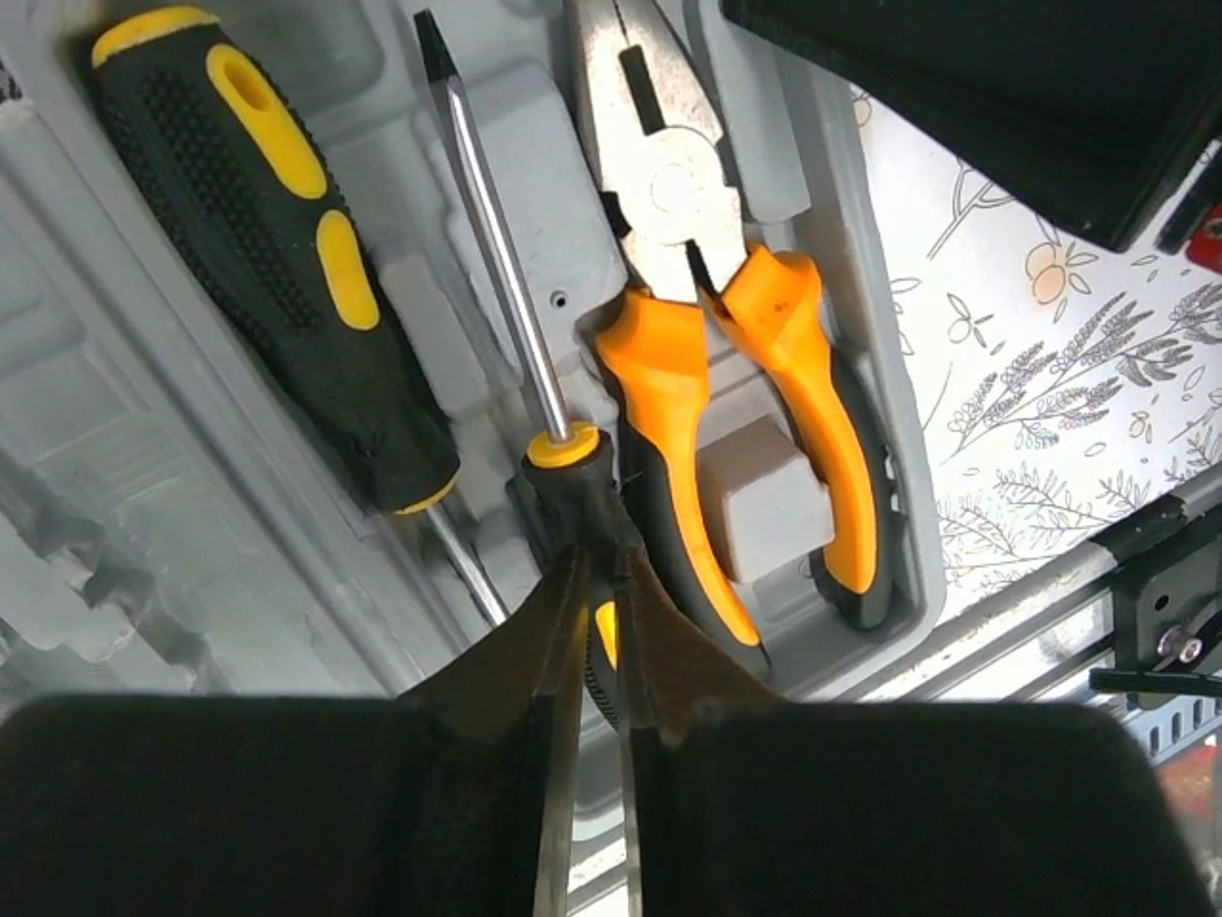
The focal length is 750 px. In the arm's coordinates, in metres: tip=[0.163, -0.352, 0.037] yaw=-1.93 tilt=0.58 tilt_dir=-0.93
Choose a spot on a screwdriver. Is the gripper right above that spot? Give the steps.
Screwdriver: pixel (226, 167)
Spot straight below the gripper: (581, 539)
Error right in the image ≈ -0.054 m
Error up in the image ≈ 0.074 m
Image right, in the arm's axes = (cos(yaw), sin(yaw)) = (cos(-1.93), sin(-1.93)) = (-0.352, -0.936)
Image up, in the arm's axes = (-sin(yaw), cos(yaw)) = (0.936, -0.352)
Move = error right × image right + error up × image up = -0.054 × (-0.352, -0.936) + 0.074 × (0.936, -0.352) = (0.088, 0.024) m
Target = tip + move = (0.163, -0.352) + (0.088, 0.024) = (0.251, -0.328) m
Distance to move = √(0.088² + 0.024²) = 0.091 m
Lined up (within 0.02 m)? 0.091 ≥ 0.02, so no
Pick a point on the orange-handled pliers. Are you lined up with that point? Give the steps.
Orange-handled pliers: pixel (646, 119)
Spot straight below the gripper: (581, 539)
Error right in the image ≈ 0.012 m
Error up in the image ≈ 0.081 m
Image right, in the arm's axes = (cos(yaw), sin(yaw)) = (cos(-1.93), sin(-1.93)) = (-0.352, -0.936)
Image up, in the arm's axes = (-sin(yaw), cos(yaw)) = (0.936, -0.352)
Move = error right × image right + error up × image up = 0.012 × (-0.352, -0.936) + 0.081 × (0.936, -0.352) = (0.072, -0.040) m
Target = tip + move = (0.163, -0.352) + (0.072, -0.040) = (0.235, -0.392) m
Distance to move = √(0.072² + (-0.040)²) = 0.082 m
Lined up (within 0.02 m)? 0.082 ≥ 0.02, so no
